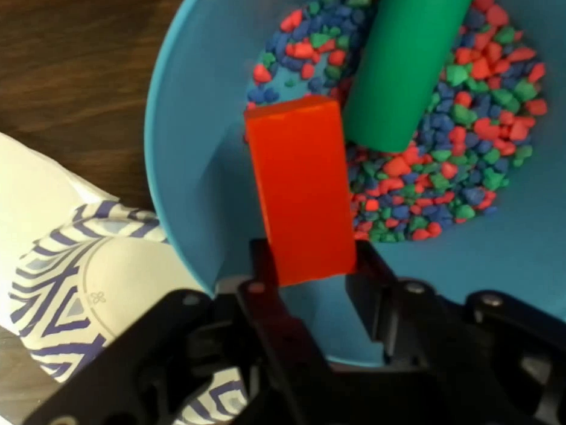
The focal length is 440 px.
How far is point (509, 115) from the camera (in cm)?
18.1
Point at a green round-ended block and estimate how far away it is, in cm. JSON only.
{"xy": [399, 78], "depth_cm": 16.1}
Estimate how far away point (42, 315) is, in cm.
24.8
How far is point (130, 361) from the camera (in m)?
0.095
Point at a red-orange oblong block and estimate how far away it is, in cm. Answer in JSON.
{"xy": [303, 187], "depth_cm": 14.5}
